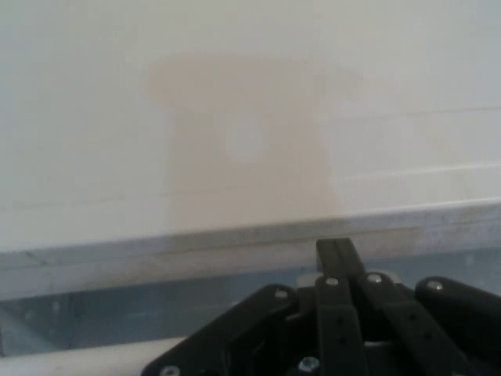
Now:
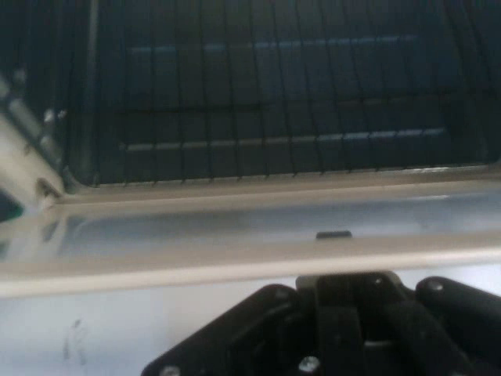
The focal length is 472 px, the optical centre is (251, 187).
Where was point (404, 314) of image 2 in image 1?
on the gripper
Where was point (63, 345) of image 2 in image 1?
out of view
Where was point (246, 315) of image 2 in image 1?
on the gripper
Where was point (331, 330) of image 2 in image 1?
on the gripper
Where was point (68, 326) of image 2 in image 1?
out of view
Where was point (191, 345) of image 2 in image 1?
on the gripper
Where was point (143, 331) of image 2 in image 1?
out of view
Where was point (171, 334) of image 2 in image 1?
out of view
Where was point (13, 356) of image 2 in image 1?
out of view
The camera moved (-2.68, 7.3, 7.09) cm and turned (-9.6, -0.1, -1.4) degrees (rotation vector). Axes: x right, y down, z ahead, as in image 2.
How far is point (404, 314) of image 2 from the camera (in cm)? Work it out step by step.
Match in image 1: it moves with the camera, so can't triangulate
Depth ≈ 11.2 cm
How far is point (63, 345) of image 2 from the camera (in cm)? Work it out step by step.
Match in image 1: out of view, so can't triangulate
Depth ≈ 36.1 cm
